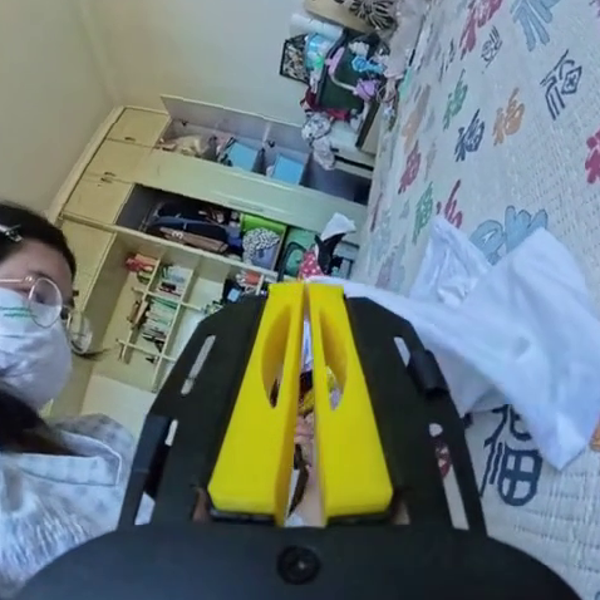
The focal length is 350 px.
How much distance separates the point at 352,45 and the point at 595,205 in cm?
207.2

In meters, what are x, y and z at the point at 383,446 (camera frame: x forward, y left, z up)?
(0.067, -0.017, -0.030)

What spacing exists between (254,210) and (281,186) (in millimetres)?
329

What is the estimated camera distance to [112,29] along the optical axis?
2.121m

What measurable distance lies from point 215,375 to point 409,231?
61.4cm

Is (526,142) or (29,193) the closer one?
(526,142)

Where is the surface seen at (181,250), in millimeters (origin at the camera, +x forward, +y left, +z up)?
(2805, 982, 408)

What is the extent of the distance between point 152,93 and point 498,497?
3595mm

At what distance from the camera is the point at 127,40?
2228 millimetres

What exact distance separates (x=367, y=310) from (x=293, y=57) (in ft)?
8.347

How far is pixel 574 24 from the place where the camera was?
206mm

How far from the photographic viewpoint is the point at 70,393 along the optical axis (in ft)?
8.509

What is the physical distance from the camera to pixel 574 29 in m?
0.206

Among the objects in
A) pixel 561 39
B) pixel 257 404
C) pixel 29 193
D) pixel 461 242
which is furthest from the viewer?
pixel 29 193

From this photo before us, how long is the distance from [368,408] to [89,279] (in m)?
3.114

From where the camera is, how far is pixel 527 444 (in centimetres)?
20.1

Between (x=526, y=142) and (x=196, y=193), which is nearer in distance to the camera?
(x=526, y=142)

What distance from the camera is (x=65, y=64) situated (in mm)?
2133

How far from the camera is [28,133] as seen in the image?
2085 millimetres

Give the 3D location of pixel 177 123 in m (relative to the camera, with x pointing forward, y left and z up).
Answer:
(3.027, 1.182, 1.684)

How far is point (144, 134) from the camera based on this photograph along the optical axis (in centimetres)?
290.5

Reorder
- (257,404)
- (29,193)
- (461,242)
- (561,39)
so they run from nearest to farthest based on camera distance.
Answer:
1. (257,404)
2. (561,39)
3. (461,242)
4. (29,193)

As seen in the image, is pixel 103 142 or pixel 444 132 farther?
pixel 103 142
